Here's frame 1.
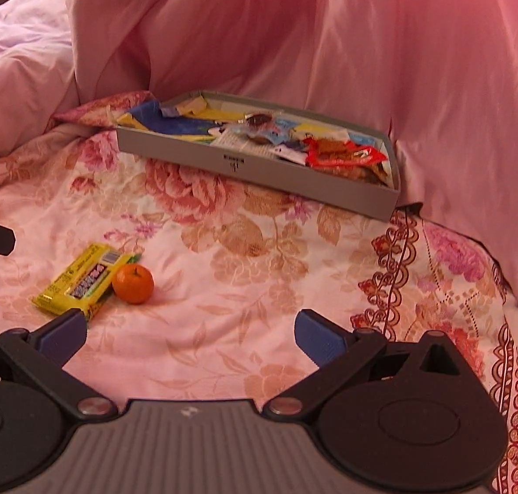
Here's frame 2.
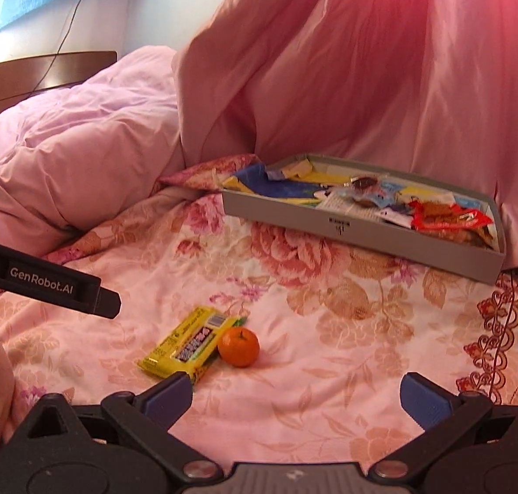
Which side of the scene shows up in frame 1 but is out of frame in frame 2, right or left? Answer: right
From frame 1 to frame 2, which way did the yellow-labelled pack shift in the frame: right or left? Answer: right
